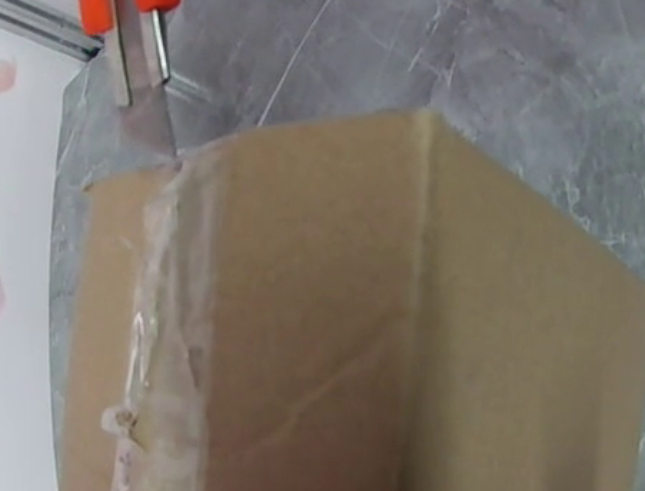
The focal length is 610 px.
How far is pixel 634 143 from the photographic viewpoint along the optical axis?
23.5cm

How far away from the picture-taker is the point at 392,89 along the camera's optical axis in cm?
32.6

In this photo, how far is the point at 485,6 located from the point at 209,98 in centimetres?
21.9

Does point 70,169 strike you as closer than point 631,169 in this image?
No

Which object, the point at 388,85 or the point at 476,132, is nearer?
the point at 476,132

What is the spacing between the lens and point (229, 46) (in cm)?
43.6

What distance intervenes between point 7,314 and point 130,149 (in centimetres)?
19.4

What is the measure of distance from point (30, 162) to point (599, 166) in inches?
21.37

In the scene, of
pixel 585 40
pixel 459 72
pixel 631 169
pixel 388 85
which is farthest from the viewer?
pixel 388 85

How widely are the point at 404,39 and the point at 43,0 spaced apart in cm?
47.8

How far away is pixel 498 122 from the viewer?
0.920ft

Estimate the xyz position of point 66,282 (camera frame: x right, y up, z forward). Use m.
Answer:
(-0.240, -0.030, 0.524)

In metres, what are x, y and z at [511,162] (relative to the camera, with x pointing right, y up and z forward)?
(0.088, 0.040, 0.272)

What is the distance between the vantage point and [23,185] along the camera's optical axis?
0.558 meters

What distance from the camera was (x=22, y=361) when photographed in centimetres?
50.0

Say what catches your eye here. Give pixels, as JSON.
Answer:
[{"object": "box", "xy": [391, 424]}]

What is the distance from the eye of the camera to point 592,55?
0.836ft

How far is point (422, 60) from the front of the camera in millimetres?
317
